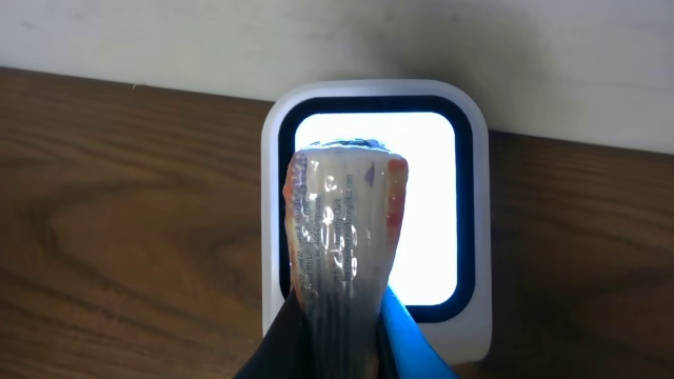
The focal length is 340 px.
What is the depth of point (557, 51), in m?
0.161
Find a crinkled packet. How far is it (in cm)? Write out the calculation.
Position in the image: (348, 175)
Endpoints: (290, 258), (393, 258)
Size in pixels = 393 - 290 = 103 px
Physical size ≈ 2.3 cm
Distance from the camera = focal length * physical size / size in pixels = 340 * 2.3 / 103 = 7.6 cm
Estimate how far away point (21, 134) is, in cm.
23.7
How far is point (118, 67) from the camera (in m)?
0.235
